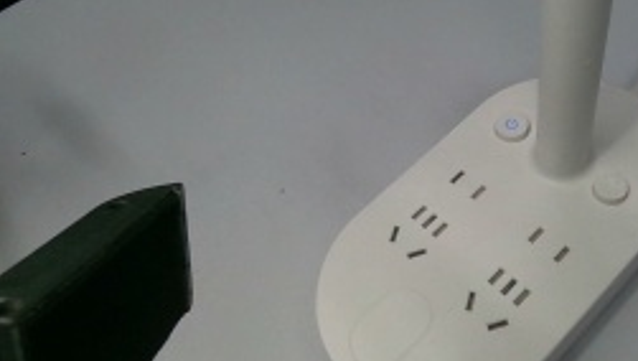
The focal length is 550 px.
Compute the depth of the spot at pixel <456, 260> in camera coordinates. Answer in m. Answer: Depth: 0.22m.
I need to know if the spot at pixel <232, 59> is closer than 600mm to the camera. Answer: Yes
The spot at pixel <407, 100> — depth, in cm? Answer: Its depth is about 31cm.
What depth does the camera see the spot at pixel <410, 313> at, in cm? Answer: About 21cm from the camera.
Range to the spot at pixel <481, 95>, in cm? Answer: It's roughly 30cm from the lens.
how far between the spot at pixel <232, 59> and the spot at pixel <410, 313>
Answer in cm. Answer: Approximately 23cm.
